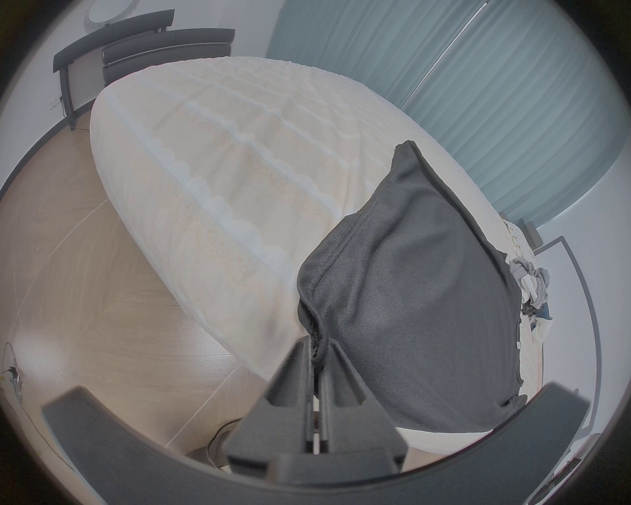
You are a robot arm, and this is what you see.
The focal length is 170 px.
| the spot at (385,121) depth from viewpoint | 41.1 cm |
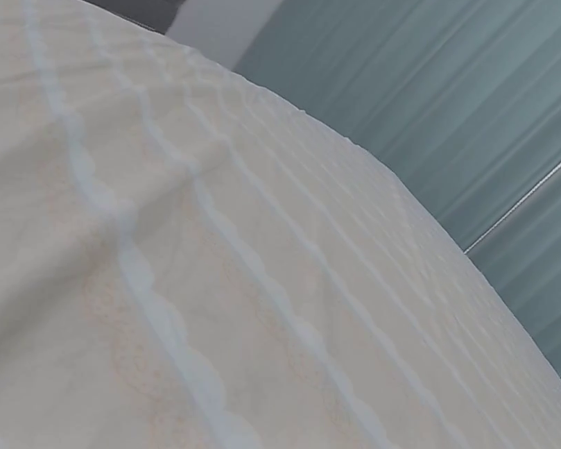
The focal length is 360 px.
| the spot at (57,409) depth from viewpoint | 8.6 cm |
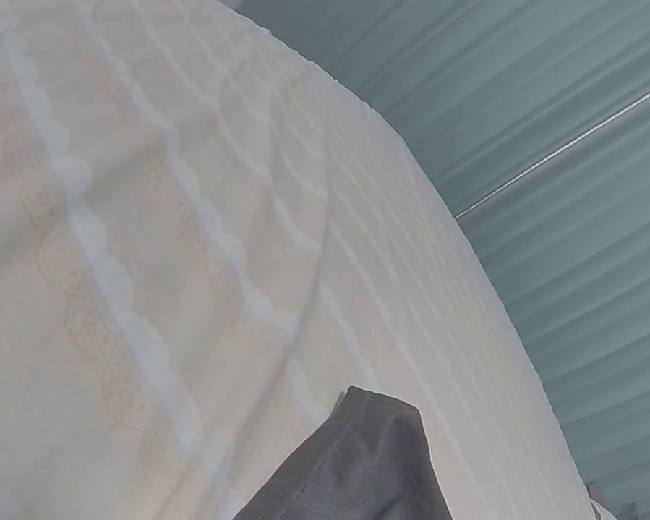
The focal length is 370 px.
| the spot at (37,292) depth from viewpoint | 10.9 cm |
